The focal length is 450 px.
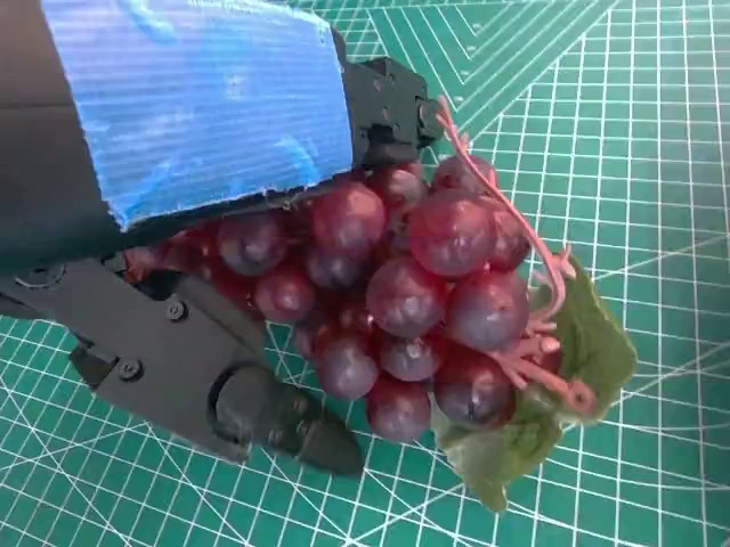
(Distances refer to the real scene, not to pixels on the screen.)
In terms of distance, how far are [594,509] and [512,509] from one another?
0.02m

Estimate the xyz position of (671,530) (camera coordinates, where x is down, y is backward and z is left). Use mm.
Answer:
(60, -104, -72)

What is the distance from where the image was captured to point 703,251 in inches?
5.36

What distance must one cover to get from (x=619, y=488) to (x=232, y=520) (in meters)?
0.10

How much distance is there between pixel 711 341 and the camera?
123mm

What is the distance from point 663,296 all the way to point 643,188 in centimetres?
4.2

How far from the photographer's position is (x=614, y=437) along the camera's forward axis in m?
0.12

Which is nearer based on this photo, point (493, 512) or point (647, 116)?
point (493, 512)

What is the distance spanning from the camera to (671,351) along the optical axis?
0.12 m

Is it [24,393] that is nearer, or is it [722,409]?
[722,409]

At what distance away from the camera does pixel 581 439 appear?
11.7 cm

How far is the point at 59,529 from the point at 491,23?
0.26m

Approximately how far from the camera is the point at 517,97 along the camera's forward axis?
185mm

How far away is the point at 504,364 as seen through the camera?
0.10 metres

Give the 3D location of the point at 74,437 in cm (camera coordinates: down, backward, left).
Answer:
(5.5, -15.1, 9.9)

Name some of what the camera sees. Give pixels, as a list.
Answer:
- green leaf (593, 343)

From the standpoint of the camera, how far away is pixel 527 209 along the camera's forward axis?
155 millimetres
